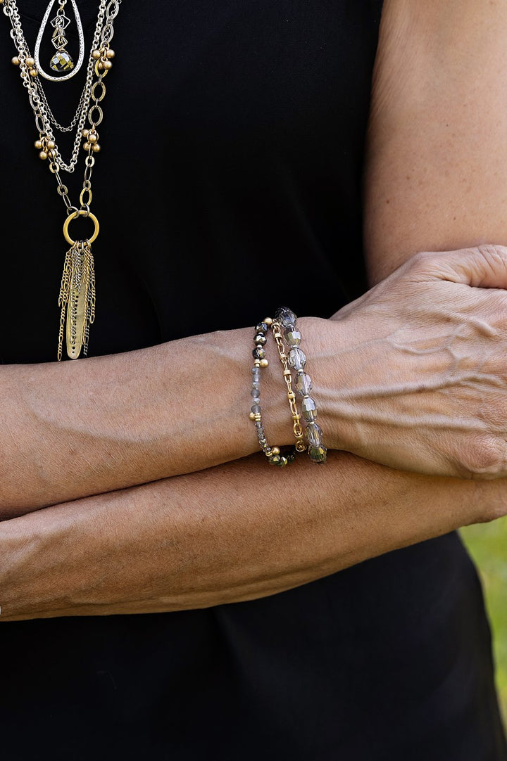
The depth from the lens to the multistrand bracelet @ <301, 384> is 17.9 inches.
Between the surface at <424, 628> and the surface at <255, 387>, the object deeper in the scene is the surface at <424, 628>.
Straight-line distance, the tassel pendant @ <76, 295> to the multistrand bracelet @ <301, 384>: 4.2 inches.
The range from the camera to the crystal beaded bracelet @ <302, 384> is 17.9 inches.
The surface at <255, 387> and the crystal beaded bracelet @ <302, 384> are 0.7 inches apart.
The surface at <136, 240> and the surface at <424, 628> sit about 9.4 inches from each other.
